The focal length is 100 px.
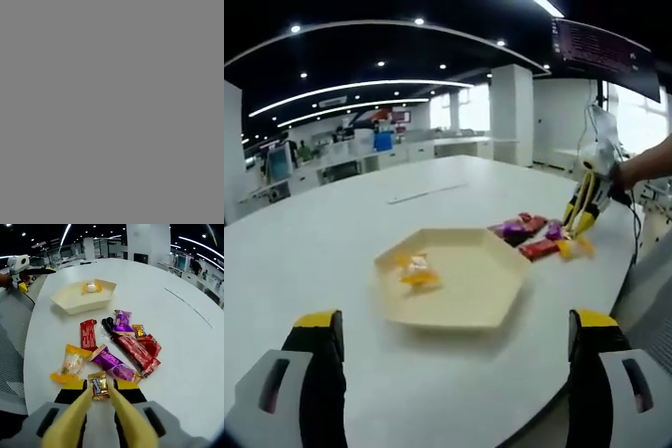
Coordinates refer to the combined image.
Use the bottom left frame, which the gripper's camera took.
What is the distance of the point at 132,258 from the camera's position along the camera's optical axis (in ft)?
7.911

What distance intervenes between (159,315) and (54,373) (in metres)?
0.275

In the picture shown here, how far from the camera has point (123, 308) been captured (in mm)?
259

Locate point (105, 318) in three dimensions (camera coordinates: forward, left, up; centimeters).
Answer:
(23.3, 1.6, 4.3)

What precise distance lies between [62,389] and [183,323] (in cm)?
31.2

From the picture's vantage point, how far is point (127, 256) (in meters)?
2.657

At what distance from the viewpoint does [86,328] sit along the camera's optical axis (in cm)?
19.3

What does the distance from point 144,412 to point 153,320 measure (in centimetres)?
21.6

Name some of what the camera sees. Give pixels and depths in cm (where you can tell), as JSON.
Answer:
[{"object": "gold-wrapped candy", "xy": [99, 386], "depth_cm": 11.8}, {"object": "tray", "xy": [75, 301], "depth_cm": 28.4}, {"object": "table", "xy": [196, 345]}]

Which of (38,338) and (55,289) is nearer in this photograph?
(38,338)

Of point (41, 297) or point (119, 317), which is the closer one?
point (119, 317)

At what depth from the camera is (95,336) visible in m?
0.196

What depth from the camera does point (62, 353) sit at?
0.168 m

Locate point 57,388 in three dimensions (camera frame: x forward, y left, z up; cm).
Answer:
(12.4, 8.6, -8.6)

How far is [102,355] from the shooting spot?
15.2cm

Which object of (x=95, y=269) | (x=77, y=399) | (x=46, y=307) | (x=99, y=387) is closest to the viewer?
(x=77, y=399)

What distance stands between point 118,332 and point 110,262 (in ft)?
3.567

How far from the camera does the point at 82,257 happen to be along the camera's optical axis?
423.0 cm
